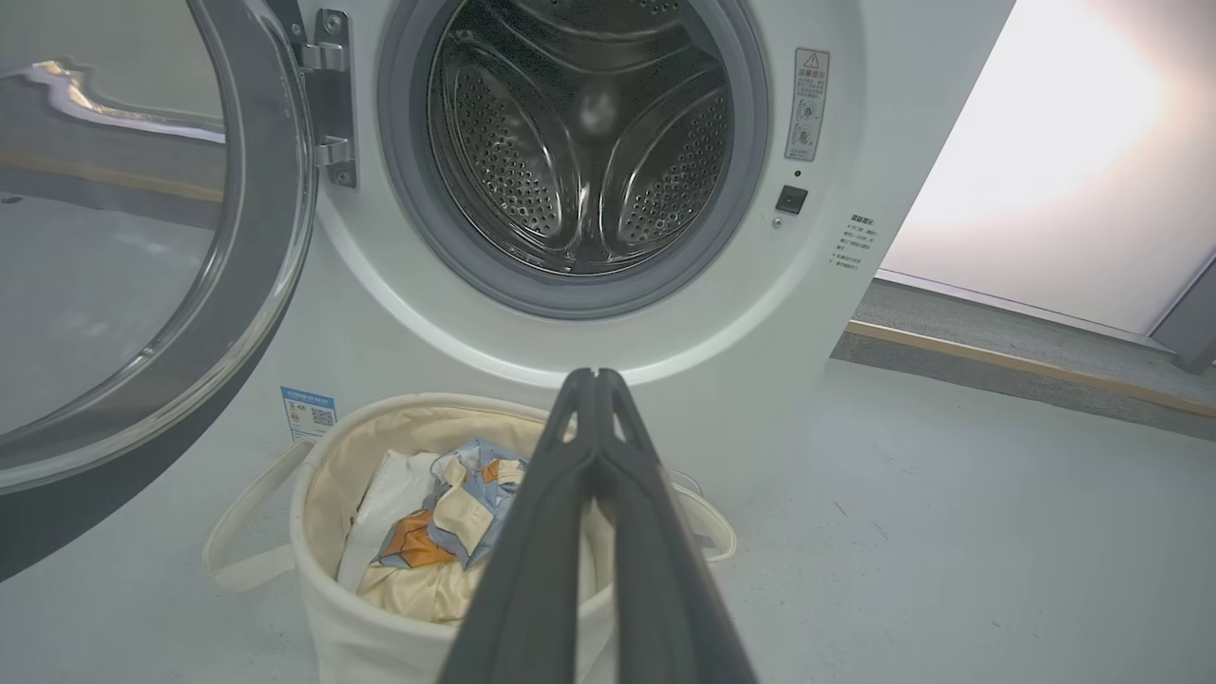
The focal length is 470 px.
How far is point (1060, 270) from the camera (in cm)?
131.7
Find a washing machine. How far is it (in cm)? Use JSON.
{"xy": [761, 313], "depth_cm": 44.7}
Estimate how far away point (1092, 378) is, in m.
1.178
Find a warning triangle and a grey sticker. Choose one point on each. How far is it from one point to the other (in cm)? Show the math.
Warning triangle: pixel (812, 61), depth ~ 34.6 cm
Grey sticker: pixel (807, 105), depth ~ 36.3 cm
Difference across the image ~ 2.6 cm
Depth difference = 36.3 - 34.6 = 1.7 cm
Total distance = sqrt(difference across the image**2 + depth difference**2) = sqrt(2.6**2 + 1.7**2) = 3.1 cm
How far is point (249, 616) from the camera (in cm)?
46.8
